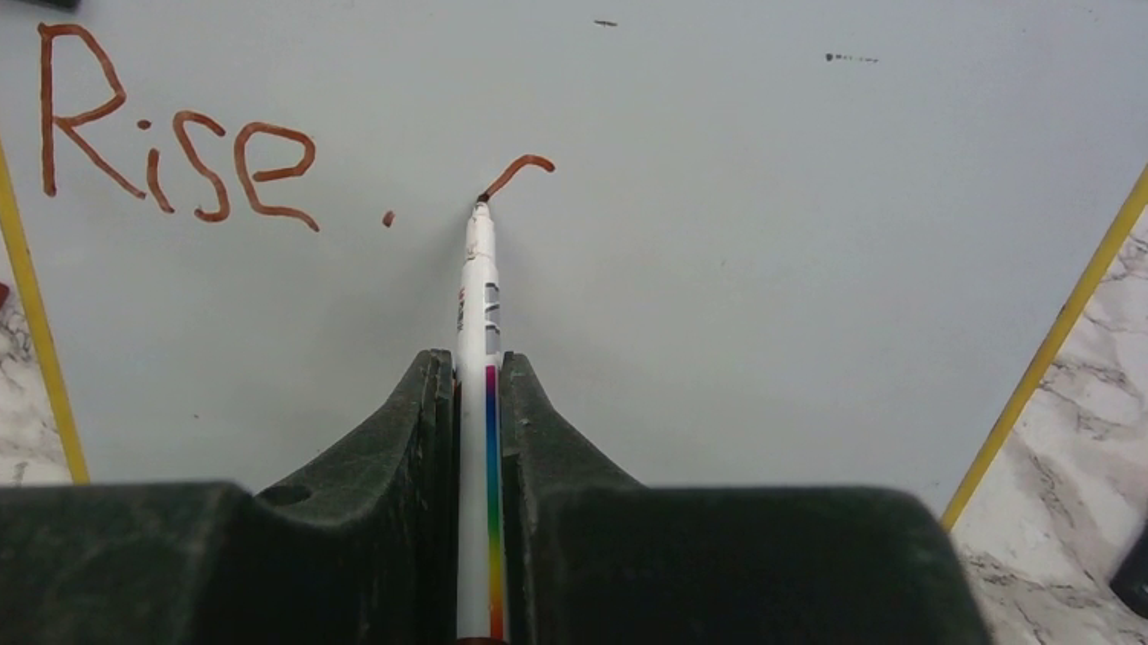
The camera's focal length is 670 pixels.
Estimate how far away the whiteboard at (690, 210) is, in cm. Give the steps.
True span ≈ 33.4 cm
Endpoints: (14, 189), (1106, 223)
Span in pixels = √((1106 - 14)² + (223 - 189)²) = 1093 px
Distance from the camera = focal length · true span / span in pixels = 670 · 33.4 / 1093 = 20.5 cm
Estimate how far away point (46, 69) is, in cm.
18.1
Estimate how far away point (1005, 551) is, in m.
0.36
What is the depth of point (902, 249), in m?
0.21
